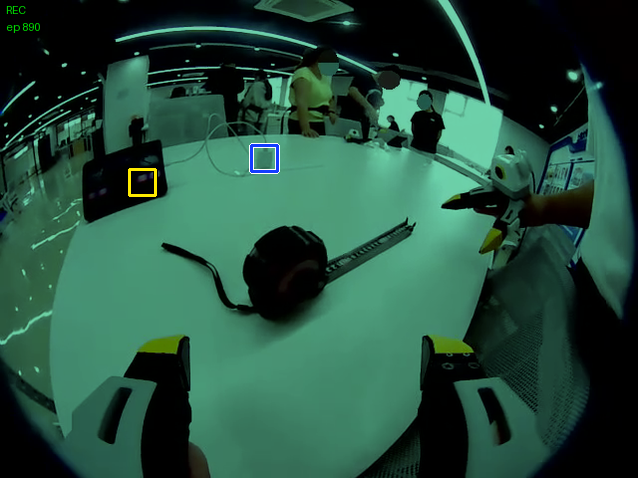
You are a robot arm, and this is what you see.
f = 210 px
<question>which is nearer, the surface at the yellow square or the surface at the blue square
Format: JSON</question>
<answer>{"answer": "surface at the yellow square"}</answer>
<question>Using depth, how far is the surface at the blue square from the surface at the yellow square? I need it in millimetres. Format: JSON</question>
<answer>{"answer_mm": 343}</answer>
